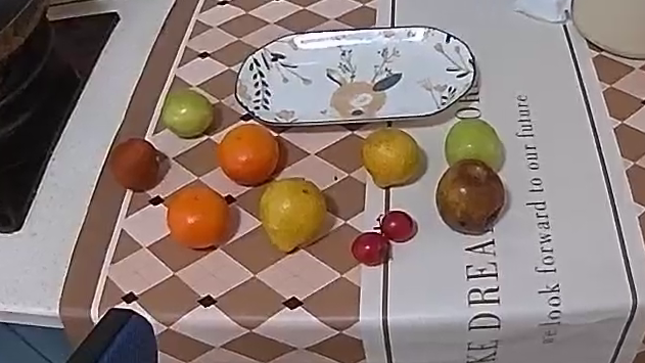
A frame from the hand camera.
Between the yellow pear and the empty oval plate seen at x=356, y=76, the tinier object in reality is the yellow pear.
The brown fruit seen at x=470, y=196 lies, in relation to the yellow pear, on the right side of it in the image.
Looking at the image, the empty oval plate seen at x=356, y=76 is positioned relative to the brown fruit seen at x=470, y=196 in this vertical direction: up.
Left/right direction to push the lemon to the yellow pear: left.
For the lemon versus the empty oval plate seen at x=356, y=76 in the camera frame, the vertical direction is down.
